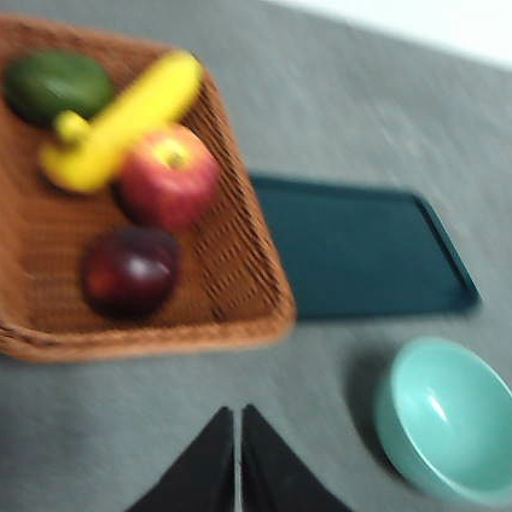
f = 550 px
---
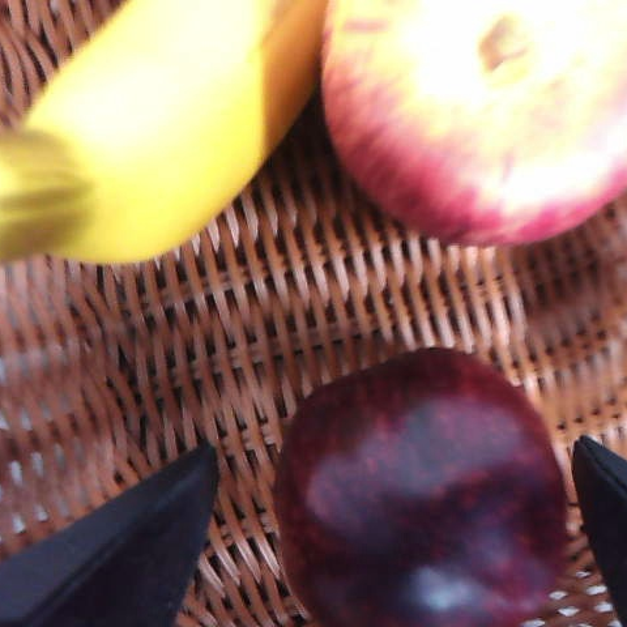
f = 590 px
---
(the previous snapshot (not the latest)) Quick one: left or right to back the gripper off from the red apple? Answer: right
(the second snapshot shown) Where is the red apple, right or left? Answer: right
